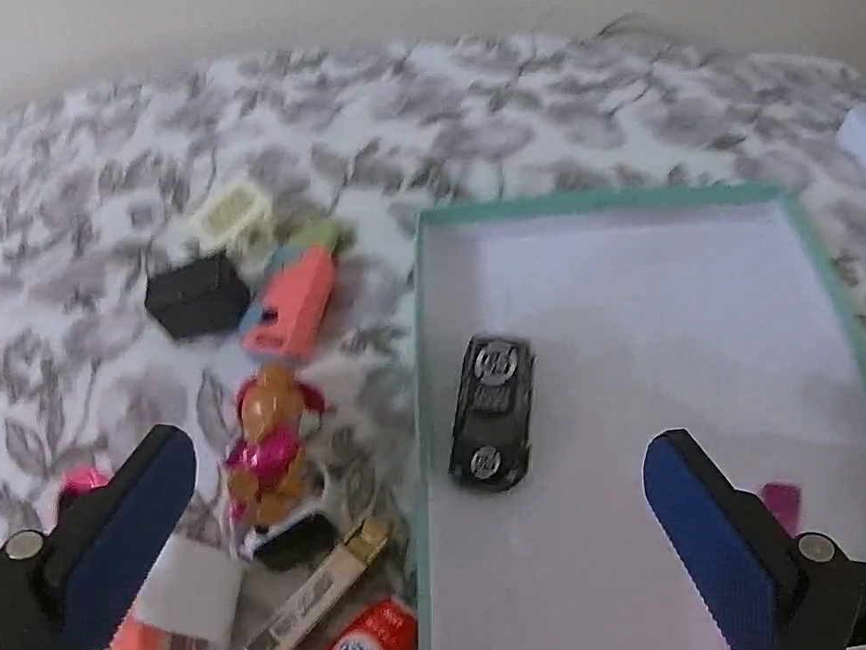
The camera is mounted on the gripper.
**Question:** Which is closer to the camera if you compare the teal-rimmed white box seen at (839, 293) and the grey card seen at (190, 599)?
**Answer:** The grey card.

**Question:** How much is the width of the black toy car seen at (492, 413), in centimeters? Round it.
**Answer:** 3 cm.

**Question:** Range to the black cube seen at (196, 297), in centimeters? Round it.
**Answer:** 27 cm.

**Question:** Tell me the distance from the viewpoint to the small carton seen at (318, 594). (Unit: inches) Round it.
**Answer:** 7 in.

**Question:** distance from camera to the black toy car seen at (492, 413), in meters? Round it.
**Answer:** 0.22 m.

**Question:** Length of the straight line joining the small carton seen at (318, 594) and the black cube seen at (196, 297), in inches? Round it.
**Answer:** 6 in.

